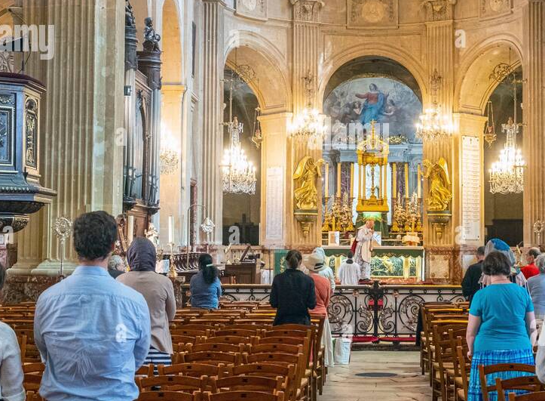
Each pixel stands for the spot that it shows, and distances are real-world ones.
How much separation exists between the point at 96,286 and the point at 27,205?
575cm

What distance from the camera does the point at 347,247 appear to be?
2890 cm

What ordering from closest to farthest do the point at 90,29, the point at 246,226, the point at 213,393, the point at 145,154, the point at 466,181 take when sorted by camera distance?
1. the point at 213,393
2. the point at 90,29
3. the point at 145,154
4. the point at 466,181
5. the point at 246,226

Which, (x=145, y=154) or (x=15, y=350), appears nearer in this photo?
(x=15, y=350)

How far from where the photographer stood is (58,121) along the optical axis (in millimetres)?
16280

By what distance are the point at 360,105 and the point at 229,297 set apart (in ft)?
64.9

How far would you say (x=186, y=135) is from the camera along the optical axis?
2525 centimetres

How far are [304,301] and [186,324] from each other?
1636mm

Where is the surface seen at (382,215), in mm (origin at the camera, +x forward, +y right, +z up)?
(33088, 3730, -513)

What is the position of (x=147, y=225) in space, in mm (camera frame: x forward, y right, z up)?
(20168, -2527, -501)

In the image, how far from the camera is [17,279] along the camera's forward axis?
15.9 metres

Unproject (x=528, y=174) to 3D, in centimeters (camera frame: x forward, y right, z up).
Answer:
(2788, 738, 74)

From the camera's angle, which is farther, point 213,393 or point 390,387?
point 390,387

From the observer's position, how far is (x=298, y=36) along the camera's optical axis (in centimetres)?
3167

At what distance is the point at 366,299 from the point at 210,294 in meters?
4.95

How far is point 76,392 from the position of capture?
4.58m

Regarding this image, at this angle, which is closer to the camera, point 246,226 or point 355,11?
point 355,11

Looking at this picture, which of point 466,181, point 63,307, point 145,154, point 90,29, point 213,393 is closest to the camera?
point 63,307

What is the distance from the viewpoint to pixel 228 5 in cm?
2983

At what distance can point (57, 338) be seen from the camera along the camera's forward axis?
15.0ft

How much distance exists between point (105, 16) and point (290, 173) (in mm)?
15336

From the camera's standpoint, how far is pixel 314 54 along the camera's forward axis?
3174 cm

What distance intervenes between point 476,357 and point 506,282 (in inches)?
24.3
